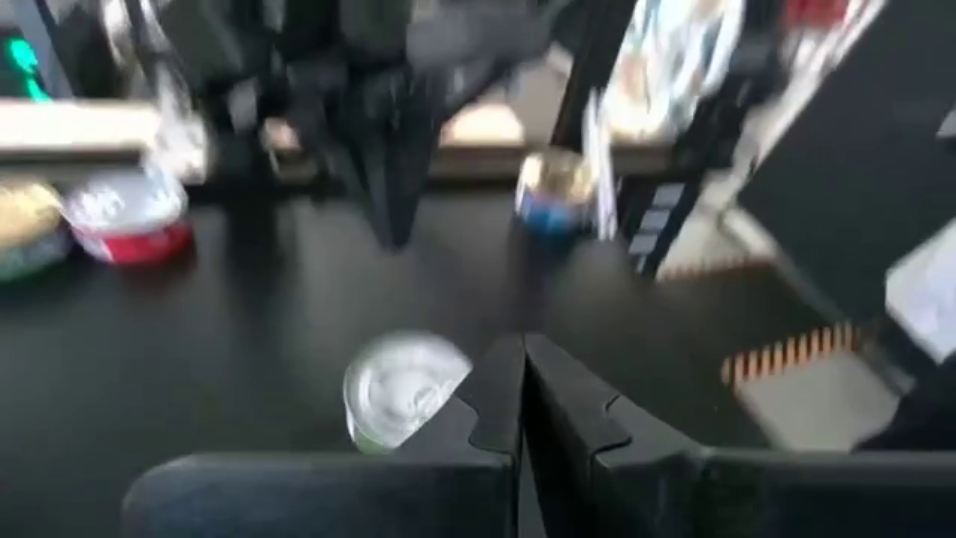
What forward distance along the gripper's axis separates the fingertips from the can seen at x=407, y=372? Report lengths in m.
0.20 m
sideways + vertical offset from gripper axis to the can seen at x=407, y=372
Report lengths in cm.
left: 6 cm; down: 13 cm
